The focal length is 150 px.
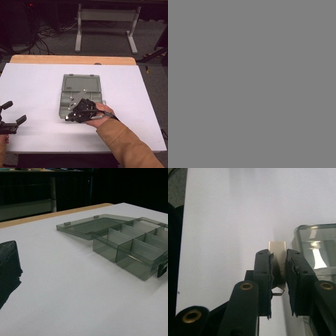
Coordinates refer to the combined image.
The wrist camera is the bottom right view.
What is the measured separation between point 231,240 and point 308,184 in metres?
0.148

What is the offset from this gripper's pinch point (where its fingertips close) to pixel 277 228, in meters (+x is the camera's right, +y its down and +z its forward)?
(0.017, -0.038, 0.094)

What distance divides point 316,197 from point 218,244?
6.25 inches

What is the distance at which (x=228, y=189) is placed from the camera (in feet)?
0.749

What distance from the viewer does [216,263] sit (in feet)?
0.632

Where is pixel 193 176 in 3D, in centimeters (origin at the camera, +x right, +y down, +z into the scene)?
(-8.8, -11.4, 23.8)

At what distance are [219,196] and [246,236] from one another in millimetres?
75

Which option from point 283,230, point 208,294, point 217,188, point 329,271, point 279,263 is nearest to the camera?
point 279,263

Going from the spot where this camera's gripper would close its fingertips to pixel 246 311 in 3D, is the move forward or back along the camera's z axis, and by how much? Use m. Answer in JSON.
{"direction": "back", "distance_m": 0.059}

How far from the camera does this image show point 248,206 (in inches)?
8.57

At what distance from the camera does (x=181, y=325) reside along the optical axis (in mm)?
51

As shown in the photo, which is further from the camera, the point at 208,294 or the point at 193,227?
the point at 193,227

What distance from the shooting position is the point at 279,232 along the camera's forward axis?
0.203 m

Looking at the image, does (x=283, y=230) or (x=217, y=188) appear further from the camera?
(x=217, y=188)

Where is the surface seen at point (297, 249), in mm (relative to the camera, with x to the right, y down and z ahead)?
(49, -3, 158)

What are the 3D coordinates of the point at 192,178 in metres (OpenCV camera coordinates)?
(-0.089, -0.110, 0.237)

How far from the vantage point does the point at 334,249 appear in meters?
0.192

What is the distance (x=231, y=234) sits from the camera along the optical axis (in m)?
0.204

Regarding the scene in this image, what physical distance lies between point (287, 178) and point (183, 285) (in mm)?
209

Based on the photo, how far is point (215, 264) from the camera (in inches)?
7.56

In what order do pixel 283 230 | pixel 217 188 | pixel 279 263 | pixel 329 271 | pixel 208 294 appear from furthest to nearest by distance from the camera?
pixel 217 188, pixel 283 230, pixel 208 294, pixel 329 271, pixel 279 263

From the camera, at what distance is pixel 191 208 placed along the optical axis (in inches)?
8.64

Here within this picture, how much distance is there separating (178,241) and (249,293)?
0.205 m

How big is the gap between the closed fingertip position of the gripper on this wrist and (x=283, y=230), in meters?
0.102

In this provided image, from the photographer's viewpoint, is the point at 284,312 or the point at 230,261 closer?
the point at 284,312

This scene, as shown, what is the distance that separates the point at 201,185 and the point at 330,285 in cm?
23.1

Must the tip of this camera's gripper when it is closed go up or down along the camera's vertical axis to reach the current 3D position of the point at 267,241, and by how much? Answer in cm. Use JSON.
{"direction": "up", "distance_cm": 2.1}
